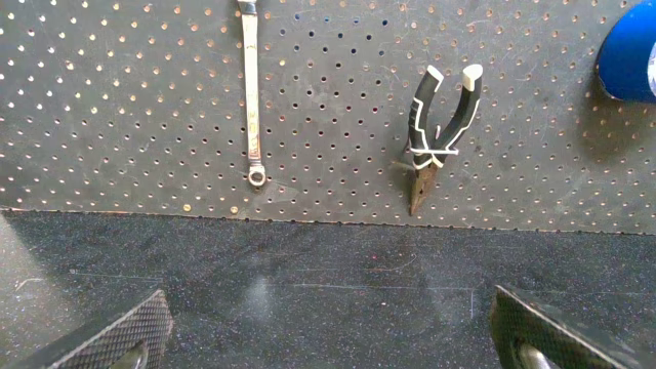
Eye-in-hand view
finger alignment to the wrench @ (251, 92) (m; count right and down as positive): [-0.083, -0.012]
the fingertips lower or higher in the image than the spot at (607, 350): higher
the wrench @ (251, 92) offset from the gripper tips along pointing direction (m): 0.248
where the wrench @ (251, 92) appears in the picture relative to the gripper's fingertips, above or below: above
